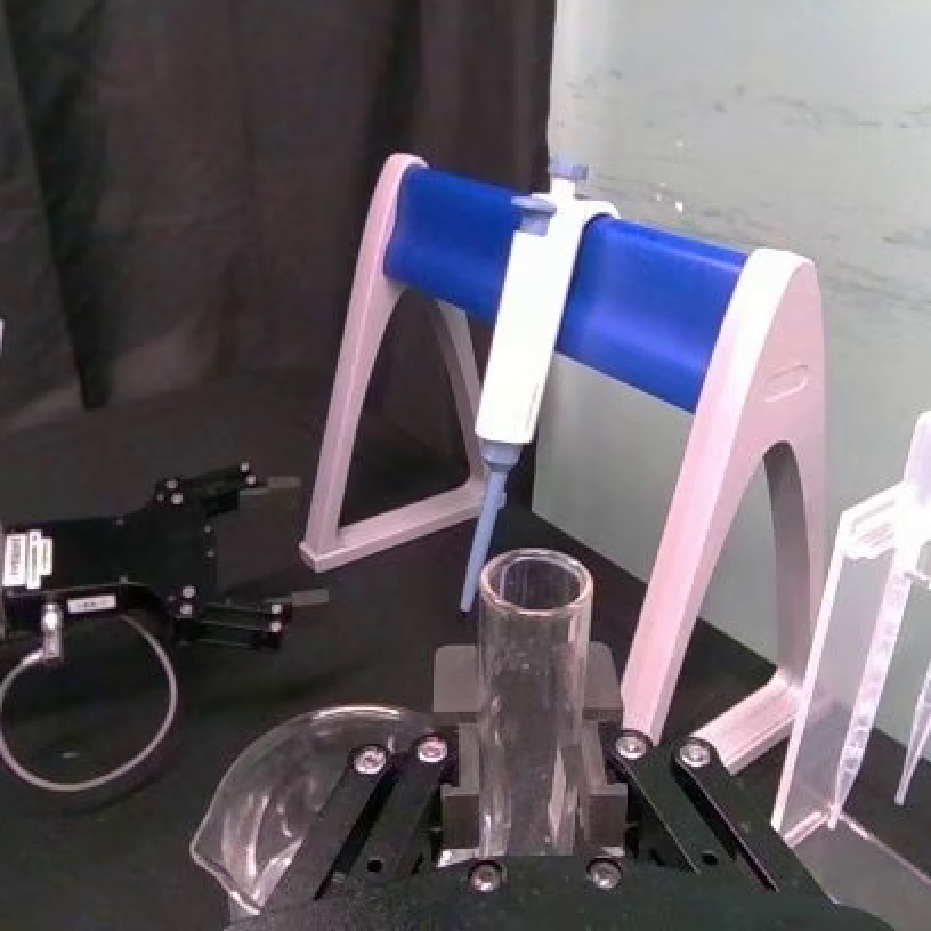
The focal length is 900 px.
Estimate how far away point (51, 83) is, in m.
0.721
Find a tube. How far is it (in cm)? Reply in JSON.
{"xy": [535, 589], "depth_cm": 14.4}
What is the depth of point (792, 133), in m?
0.759
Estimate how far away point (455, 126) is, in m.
0.895
